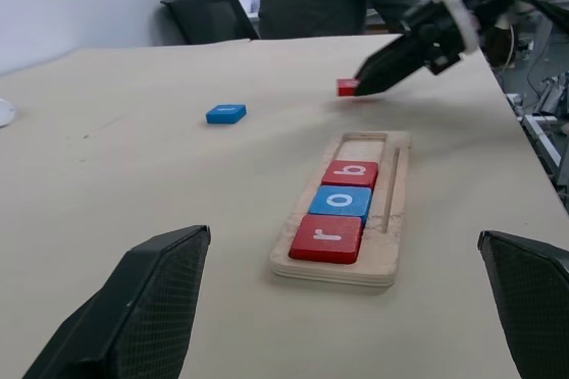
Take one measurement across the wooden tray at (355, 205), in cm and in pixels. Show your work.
Real size ≈ 5.8 cm
Edges: (300, 200), (403, 211)
Size in the image = √((403 − 300)² + (211 − 200)²) = 104 px
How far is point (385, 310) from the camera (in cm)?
16.2
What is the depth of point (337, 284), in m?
0.176
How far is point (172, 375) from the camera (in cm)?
7.6
